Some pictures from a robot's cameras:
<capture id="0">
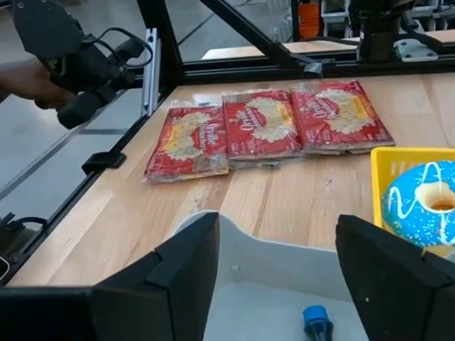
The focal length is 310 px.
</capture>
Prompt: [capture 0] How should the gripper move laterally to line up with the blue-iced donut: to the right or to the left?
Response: right

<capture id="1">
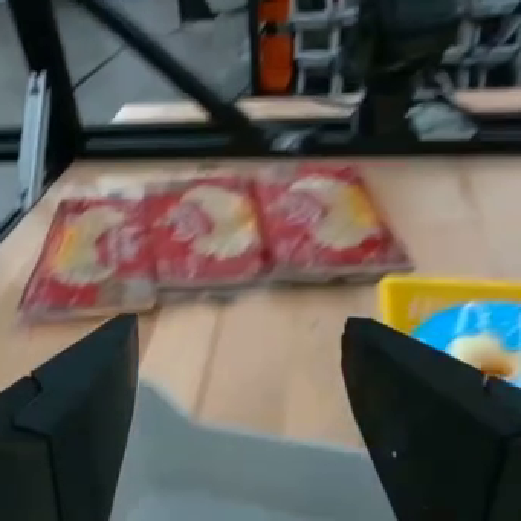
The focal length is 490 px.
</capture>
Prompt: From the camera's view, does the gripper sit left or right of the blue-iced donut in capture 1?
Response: left

